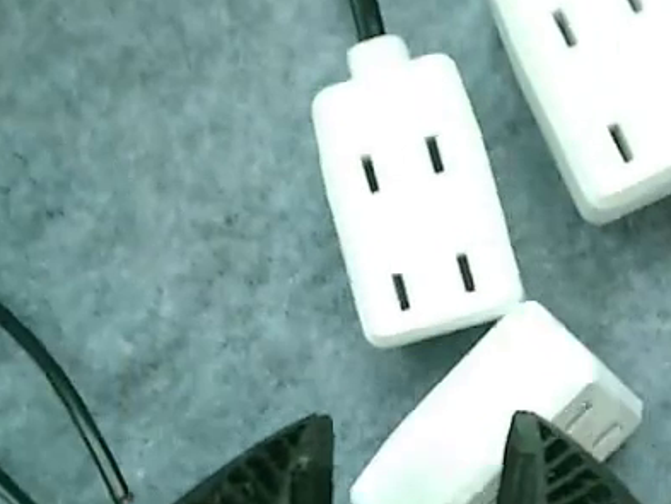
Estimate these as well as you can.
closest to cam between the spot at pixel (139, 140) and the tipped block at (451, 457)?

tipped block at (451, 457)

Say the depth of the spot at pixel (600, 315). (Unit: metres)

0.134

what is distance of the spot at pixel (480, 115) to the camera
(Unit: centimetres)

13.8

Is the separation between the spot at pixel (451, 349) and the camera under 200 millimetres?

Yes

